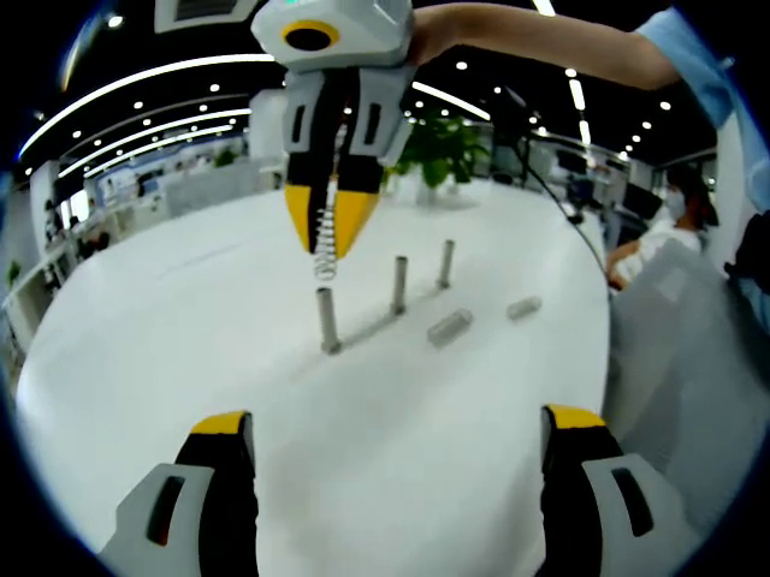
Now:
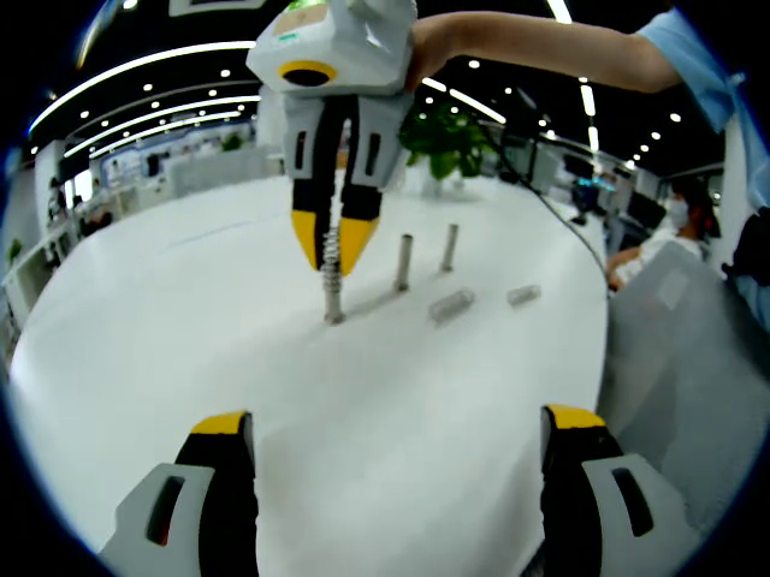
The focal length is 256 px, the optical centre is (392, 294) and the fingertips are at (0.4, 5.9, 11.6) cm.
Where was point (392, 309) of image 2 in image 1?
[390, 334]
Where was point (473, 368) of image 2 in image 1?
[473, 391]
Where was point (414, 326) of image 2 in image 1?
[412, 350]
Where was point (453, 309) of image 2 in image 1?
[452, 330]
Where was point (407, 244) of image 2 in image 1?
[402, 266]
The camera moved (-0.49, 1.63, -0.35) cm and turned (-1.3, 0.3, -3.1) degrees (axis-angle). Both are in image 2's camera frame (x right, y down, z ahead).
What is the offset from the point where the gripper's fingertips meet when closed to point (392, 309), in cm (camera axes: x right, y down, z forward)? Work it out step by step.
Match in image 1: (390, 334)
Lens distortion: small
Corrected for the turn = (390, 334) rotated by (1.3, -0.3, 3.1) degrees = (387, 328)
Shift in y = 328 − 309 = 19 px
Pixels from centre = 328 − 294 = 34 px
Depth = (focal length × move down − pixels from centre × move ahead) / shift = (256 × 1.63 − 34 × (-0.35)) / 19 = (417.28 − (-11.9)) / 19 = 429.18 / 19 = 22.6 cm
Right of the camera = (x − centre x) × depth / focal length = (392 − 392) × 22.6 / 256 = 0.0 cm
Down from the camera = (y − centre y) × depth / focal length = (309 − 294) × 22.6 / 256 = 1.3 cm
Offset = (right, down, depth) − fingertips = (0.0, 1.3, 22.6) − (0.4, 5.9, 11.6) = (-0.4, -4.6, 11.0) cm
Between the fingers? no
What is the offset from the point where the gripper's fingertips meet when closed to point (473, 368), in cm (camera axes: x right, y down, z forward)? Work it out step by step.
Match in image 1: (473, 391)
Lens distortion: too large to triangulate
Estimated depth ≈ 18.1 cm
Right of the camera ≈ 6.1 cm
Down from the camera ≈ 5.6 cm
Offset = (right, down, depth) − fingertips = (6.1, 5.6, 18.1) − (0.4, 5.9, 11.6) = (5.7, -0.3, 6.5) cm
Between the fingers? no
